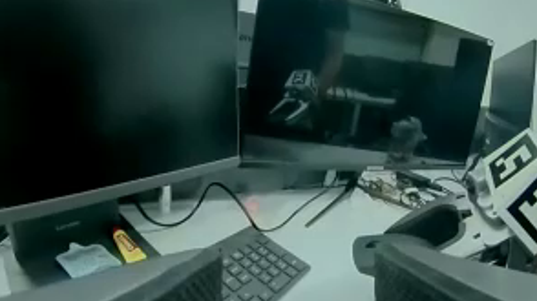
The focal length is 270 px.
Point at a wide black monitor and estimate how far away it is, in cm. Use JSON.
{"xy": [353, 84], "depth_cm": 55.6}
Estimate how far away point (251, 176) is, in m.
0.615
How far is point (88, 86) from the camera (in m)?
0.269
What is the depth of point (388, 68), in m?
0.571
